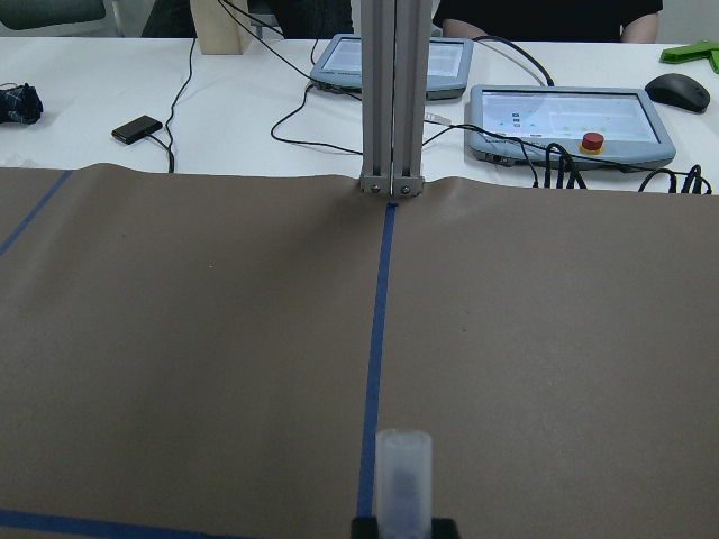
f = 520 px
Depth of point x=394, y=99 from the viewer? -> 19.8 in
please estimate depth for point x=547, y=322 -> 17.7 in
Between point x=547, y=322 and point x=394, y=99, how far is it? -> 10.0 in
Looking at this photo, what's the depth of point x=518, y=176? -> 30.8 in
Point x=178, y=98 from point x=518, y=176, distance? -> 25.8 in
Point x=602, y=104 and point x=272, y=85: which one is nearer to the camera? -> point x=602, y=104
